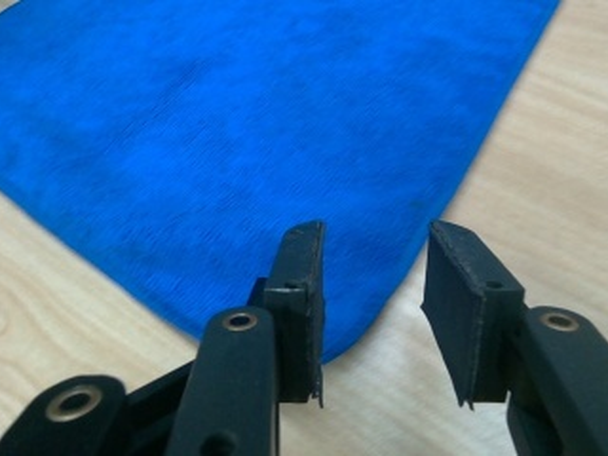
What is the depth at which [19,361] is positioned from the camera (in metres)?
0.156

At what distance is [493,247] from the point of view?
0.477 feet

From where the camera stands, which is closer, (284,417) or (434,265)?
(434,265)

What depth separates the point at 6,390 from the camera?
0.151 metres

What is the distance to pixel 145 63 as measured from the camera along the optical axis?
0.750 ft

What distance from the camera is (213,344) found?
0.211ft

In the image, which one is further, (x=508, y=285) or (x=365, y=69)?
(x=365, y=69)

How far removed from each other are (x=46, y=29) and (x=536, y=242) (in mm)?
295

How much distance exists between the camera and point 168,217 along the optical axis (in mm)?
174

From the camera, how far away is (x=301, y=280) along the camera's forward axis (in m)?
0.076

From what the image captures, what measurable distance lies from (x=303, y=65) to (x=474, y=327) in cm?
17.2

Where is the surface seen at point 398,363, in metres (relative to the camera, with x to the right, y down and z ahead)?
(0.031, 0.044, 0.132)

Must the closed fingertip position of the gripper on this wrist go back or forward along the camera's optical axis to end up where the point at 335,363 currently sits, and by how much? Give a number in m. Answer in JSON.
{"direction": "forward", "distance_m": 0.024}

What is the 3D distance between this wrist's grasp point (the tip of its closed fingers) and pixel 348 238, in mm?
45

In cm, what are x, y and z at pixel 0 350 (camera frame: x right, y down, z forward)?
(-10.9, 4.4, 15.9)

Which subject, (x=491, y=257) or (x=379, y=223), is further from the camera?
(x=379, y=223)

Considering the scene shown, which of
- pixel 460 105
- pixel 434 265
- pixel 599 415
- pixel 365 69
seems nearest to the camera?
pixel 599 415

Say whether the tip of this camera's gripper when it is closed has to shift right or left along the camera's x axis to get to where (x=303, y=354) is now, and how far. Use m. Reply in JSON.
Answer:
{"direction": "left", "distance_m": 0.019}

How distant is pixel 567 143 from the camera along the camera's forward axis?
162 millimetres

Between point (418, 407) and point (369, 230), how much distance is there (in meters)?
0.063

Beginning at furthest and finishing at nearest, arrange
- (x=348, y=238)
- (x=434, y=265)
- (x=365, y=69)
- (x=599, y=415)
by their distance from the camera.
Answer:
(x=365, y=69), (x=348, y=238), (x=434, y=265), (x=599, y=415)

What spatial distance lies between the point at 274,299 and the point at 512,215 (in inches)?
4.55

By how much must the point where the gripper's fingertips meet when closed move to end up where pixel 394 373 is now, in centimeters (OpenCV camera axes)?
(1.0, 4.0, 1.9)

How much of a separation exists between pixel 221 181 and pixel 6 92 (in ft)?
0.473

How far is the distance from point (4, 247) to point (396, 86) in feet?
0.602

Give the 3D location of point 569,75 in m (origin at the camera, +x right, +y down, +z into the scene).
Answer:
(0.123, -0.071, 0.181)

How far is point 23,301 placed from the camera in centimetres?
16.8
